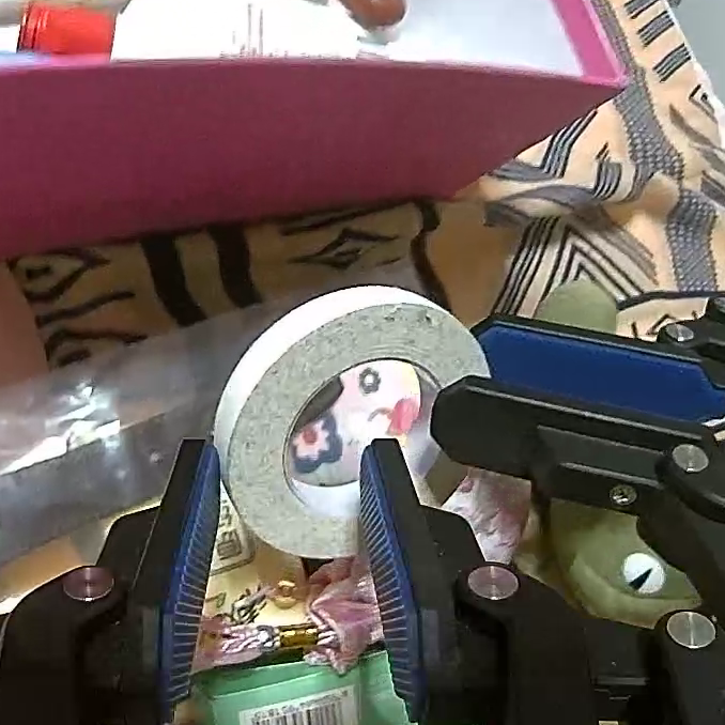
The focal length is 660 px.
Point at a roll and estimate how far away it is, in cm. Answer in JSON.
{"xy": [346, 338], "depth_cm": 12.1}
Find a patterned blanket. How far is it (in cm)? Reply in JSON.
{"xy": [632, 198], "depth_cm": 30.2}
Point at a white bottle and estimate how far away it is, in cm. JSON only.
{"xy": [186, 14], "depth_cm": 19.9}
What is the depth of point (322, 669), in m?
0.162
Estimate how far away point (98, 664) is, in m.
0.066
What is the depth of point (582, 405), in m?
0.116
